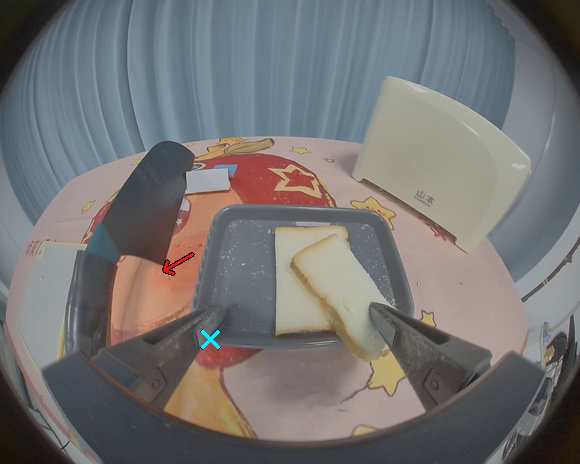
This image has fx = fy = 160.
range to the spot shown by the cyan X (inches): 3.1
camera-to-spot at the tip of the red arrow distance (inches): 4.4
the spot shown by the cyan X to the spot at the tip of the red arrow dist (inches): 3.0
